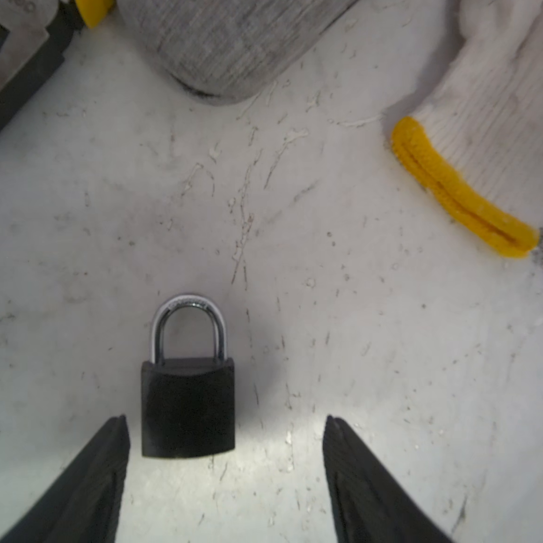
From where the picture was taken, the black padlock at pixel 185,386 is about 4.1in away.
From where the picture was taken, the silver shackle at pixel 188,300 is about 4.3in away.
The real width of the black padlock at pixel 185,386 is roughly 1.2in.
